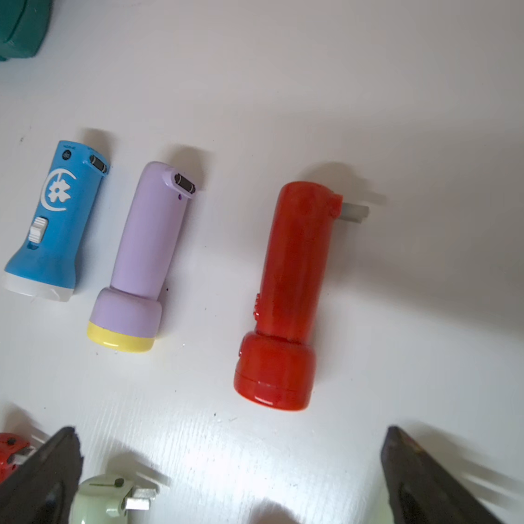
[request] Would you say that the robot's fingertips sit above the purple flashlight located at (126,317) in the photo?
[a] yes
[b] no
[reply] [b]
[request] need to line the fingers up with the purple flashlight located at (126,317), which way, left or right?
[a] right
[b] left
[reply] [b]
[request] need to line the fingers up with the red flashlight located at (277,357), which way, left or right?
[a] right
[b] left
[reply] [a]
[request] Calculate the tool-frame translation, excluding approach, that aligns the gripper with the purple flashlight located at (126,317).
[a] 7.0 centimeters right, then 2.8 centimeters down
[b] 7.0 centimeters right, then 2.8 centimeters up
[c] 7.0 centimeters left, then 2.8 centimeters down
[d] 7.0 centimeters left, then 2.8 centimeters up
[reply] [c]
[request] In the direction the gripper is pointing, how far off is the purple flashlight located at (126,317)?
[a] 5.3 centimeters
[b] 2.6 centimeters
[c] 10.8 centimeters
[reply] [c]
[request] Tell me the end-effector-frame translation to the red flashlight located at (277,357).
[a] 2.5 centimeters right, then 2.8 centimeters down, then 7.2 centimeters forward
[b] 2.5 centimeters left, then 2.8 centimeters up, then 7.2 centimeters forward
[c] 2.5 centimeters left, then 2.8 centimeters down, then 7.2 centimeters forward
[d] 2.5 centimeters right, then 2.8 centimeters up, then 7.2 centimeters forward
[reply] [a]
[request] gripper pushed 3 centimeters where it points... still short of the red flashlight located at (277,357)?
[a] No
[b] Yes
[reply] [b]
